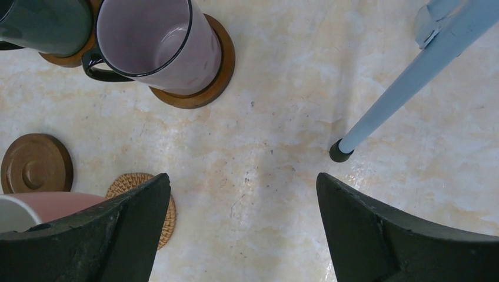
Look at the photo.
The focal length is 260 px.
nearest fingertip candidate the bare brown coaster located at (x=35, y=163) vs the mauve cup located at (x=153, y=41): The mauve cup
